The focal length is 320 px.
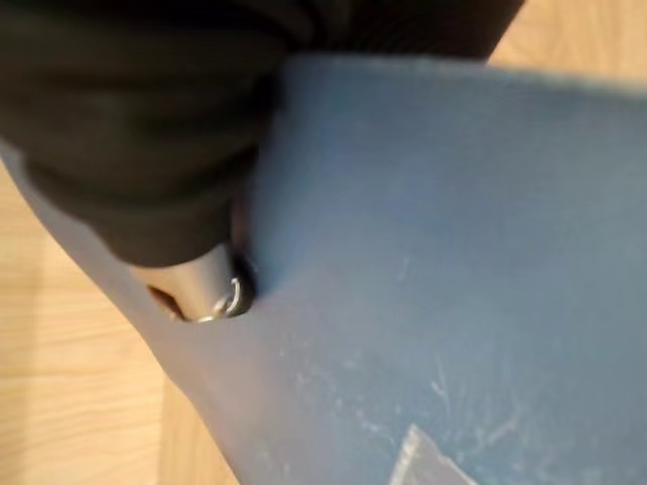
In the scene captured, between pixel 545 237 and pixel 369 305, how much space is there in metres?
0.044

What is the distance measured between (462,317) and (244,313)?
7.7 centimetres

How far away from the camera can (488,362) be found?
73 millimetres

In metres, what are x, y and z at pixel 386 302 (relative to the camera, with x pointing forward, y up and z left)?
(0.086, -0.012, -0.021)

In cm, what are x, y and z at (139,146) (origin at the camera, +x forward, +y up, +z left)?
(6.2, 2.2, 3.3)

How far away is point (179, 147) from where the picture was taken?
66mm

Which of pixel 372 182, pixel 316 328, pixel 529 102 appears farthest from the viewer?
pixel 316 328

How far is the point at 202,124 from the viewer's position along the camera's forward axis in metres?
0.066

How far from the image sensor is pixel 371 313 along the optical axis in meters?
0.090

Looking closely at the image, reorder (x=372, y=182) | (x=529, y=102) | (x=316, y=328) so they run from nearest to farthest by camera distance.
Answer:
(x=529, y=102)
(x=372, y=182)
(x=316, y=328)

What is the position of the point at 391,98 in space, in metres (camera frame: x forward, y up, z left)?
(0.068, 0.034, -0.018)

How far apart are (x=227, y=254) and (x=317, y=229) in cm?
3.1

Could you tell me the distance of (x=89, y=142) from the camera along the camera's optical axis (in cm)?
6.1

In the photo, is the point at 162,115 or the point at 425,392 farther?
the point at 425,392

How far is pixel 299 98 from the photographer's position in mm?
81

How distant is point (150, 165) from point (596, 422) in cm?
12.3

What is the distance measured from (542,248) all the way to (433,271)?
0.070 ft

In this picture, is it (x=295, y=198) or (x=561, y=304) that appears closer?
(x=561, y=304)

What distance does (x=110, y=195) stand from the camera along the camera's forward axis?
74 millimetres

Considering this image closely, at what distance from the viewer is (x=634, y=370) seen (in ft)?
0.185

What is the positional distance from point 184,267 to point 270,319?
0.040 m

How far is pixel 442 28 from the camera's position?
0.299 ft

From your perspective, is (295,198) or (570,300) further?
(295,198)
